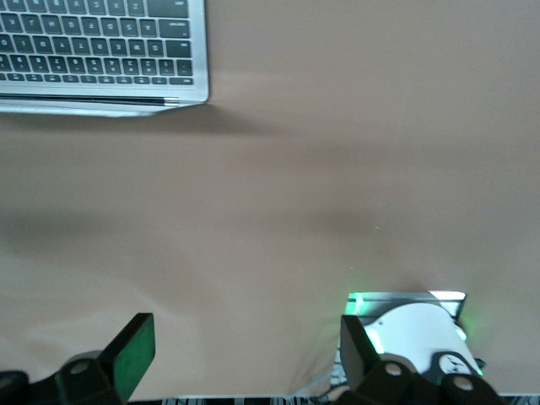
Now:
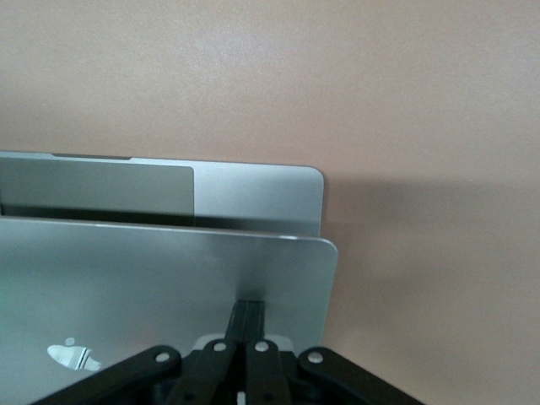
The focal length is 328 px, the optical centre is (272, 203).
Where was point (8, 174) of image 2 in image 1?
out of view
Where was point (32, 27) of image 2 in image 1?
out of view
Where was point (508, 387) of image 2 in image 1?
[349, 59]
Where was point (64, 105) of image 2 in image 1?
out of view
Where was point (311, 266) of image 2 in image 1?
out of view
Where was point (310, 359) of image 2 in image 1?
on the gripper
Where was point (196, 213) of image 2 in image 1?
out of view
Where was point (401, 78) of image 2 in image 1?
out of view
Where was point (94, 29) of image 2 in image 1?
out of view
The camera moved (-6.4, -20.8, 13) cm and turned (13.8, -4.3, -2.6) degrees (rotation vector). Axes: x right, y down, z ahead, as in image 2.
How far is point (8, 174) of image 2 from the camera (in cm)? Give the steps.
In image 1: out of view, so can't triangulate
Depth ≈ 21.7 cm
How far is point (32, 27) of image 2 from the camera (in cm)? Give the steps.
In image 1: out of view, so can't triangulate
Depth ≈ 20.2 cm
